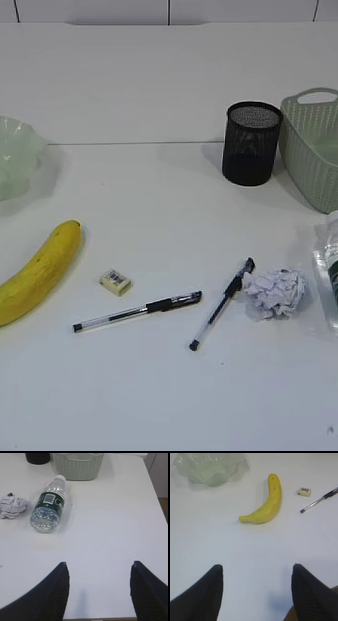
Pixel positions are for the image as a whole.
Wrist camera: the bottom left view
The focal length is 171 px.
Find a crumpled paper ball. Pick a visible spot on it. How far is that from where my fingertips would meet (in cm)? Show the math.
Where the fingertips would meet: at (99, 566), depth ~ 12.1 cm
Crumpled paper ball: at (8, 506), depth ~ 38.8 cm
Forward = object depth - fingertip depth = 38.8 - 12.1 = 26.7 cm
Right of the fingertips ~ -20.6 cm
Down from the fingertips ~ -7.9 cm
Distance = sqrt(forward**2 + right**2 + down**2) = sqrt(26.7**2 + (-20.6)**2 + (-7.9)**2) = 34.6 cm
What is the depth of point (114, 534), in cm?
42.7
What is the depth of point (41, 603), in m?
0.07
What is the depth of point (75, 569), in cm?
35.6
